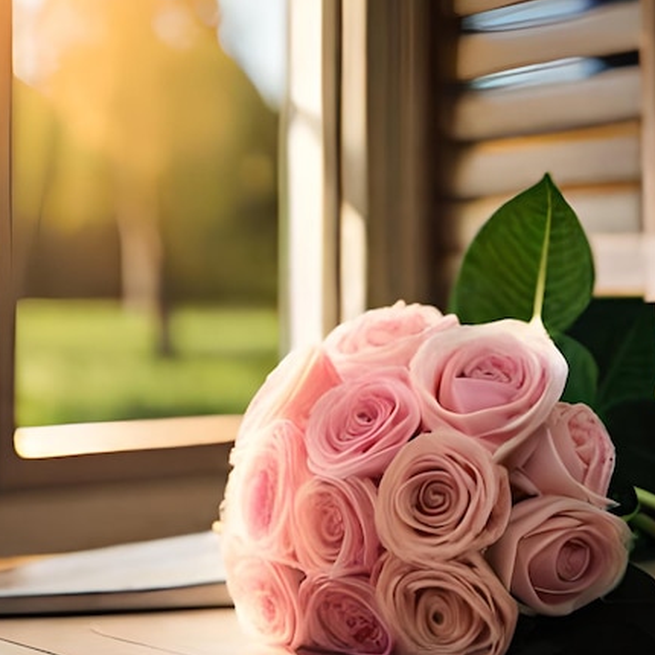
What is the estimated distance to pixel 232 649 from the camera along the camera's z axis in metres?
0.73

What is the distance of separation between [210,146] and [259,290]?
202 mm

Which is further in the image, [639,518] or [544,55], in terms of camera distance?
[544,55]

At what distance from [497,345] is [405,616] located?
16 cm

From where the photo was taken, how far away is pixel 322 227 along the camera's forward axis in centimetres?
161

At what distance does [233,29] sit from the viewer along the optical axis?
1.64 m

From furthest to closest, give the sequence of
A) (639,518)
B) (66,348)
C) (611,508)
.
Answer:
(66,348), (639,518), (611,508)

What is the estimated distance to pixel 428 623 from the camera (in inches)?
26.7

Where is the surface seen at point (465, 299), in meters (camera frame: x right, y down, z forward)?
(0.09, -0.02, 0.80)

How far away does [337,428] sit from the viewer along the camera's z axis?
69cm

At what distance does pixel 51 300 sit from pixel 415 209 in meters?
0.50

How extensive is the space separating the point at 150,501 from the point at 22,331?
243mm

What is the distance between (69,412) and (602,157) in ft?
2.37

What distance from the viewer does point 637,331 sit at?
2.69 ft

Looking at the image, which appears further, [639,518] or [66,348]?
[66,348]

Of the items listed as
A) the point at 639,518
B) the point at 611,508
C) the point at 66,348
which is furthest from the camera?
the point at 66,348

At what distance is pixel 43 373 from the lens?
144 centimetres

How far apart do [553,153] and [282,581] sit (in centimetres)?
101

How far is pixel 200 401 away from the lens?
1.61 metres

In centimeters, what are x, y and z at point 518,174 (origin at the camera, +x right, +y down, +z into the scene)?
(25, -20, 162)

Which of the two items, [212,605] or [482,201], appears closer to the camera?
[212,605]

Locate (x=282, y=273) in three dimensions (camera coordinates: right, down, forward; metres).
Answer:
(-0.06, -0.07, 1.66)

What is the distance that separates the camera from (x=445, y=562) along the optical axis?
654 millimetres
